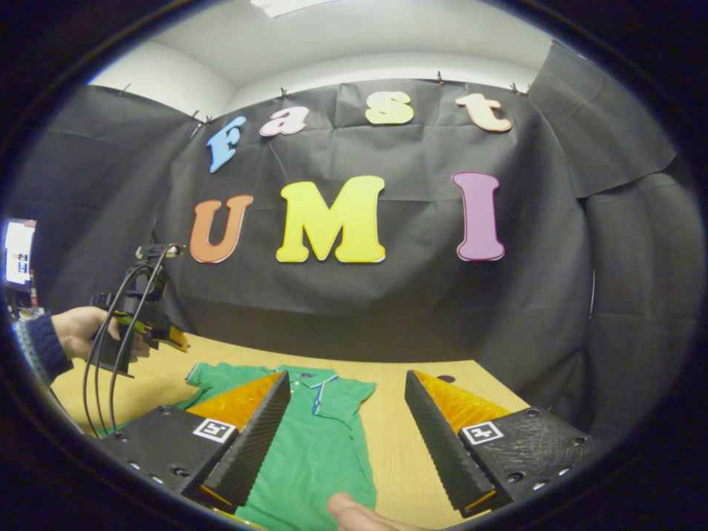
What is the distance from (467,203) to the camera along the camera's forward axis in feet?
2.003

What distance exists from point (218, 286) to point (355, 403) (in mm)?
636

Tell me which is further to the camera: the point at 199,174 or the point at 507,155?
the point at 199,174

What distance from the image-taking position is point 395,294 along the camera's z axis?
649 millimetres

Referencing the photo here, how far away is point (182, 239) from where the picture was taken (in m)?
0.806

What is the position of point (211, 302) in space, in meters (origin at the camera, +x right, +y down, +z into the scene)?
(-0.522, 0.151, 0.741)

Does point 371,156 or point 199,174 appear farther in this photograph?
point 199,174

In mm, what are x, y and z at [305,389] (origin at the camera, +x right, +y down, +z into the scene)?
(-109, 318, 457)

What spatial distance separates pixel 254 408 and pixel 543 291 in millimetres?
778

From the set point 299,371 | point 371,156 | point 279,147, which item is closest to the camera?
point 299,371

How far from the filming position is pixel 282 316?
2.305 ft

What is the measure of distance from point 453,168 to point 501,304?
0.506 meters

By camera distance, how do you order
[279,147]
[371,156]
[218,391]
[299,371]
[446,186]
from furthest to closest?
[279,147] → [371,156] → [446,186] → [299,371] → [218,391]

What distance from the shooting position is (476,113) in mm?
661

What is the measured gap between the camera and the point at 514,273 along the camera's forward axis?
0.585 metres

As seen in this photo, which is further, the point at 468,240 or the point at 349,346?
the point at 349,346

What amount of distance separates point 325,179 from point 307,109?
50.7cm

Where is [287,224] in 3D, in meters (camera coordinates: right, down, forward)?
(-0.221, -0.155, 0.751)

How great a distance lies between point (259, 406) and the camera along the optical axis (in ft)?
0.296

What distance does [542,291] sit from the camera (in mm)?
547

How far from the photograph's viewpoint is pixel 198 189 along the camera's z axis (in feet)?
2.825

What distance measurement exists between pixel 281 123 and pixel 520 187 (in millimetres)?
1011

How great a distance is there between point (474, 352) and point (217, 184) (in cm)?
123.1
